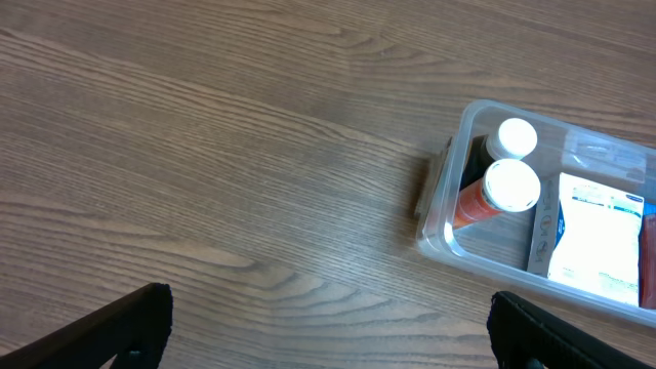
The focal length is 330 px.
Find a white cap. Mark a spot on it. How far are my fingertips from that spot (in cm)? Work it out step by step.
Where the fingertips would meet: pixel (326, 303), depth ≈ 9.5 cm
White cap: pixel (510, 142), depth ≈ 24.1 cm
Forward = object depth - fingertip depth = 24.1 - 9.5 = 14.6 cm
Right of the fingertips ≈ 13.3 cm
Down from the fingertips ≈ -6.5 cm
Straight-line distance = sqrt(forward^2 + right^2 + down^2) = sqrt(14.6^2 + 13.3^2 + (-6.5)^2) = 20.8 cm
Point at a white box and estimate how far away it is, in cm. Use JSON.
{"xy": [588, 214], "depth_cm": 30.9}
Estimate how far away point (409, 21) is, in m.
0.405
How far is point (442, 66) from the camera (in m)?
0.391
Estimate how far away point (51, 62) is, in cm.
35.4
